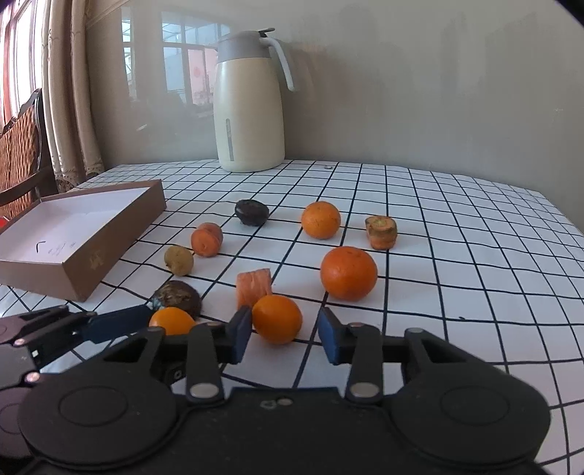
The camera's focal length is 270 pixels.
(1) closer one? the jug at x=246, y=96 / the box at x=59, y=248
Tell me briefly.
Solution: Looks like the box.
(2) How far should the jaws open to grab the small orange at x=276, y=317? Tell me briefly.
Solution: Around 31 mm across.
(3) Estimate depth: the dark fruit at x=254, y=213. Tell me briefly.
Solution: 299 mm from the camera.
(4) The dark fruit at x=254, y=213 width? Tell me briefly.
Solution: 39 mm or so.
